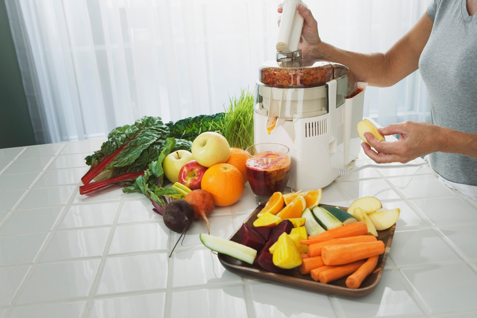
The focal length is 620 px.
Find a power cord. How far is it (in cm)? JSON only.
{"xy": [379, 167], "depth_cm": 135.6}
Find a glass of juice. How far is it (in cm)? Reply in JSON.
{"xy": [267, 169], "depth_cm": 115.9}
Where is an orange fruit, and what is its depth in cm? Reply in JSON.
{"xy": [223, 184], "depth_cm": 118.1}
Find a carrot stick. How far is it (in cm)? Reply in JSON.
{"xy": [336, 241], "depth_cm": 97.6}
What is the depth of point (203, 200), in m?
1.146
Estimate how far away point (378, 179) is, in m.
1.299
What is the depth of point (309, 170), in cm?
122.4
